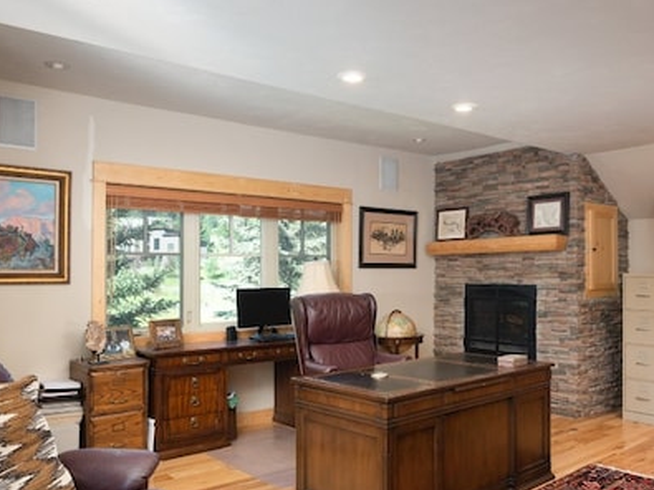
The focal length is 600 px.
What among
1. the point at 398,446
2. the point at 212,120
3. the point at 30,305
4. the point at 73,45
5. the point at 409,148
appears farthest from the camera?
the point at 409,148

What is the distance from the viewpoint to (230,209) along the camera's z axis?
529 cm

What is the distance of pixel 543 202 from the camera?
566 centimetres

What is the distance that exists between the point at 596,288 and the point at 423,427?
330cm

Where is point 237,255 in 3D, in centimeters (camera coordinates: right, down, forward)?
(-78, 10, 550)

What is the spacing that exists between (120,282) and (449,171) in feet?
11.8

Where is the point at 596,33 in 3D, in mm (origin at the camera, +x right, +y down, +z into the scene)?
(1239, -969, 2693)

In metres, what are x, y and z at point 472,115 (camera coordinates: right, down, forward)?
(1.02, -0.90, 4.16)

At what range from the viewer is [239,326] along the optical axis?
5.11 metres

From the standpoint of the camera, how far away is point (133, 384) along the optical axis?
14.1 feet

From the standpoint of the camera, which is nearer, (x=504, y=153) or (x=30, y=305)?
(x=30, y=305)

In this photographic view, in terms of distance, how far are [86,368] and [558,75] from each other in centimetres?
349

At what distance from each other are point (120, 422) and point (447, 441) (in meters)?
2.32

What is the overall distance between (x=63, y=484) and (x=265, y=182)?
3.44 metres

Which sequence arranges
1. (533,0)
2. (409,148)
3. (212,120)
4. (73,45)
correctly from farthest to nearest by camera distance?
(409,148) > (212,120) > (73,45) > (533,0)

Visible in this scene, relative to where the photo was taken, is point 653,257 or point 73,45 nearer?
point 73,45

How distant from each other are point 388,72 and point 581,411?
3743 mm

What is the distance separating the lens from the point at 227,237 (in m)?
5.46

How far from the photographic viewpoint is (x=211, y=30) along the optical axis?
283 centimetres

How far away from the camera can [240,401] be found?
5329 millimetres

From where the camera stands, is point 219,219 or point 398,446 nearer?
point 398,446

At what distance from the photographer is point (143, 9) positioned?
2624 mm

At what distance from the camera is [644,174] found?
532 centimetres
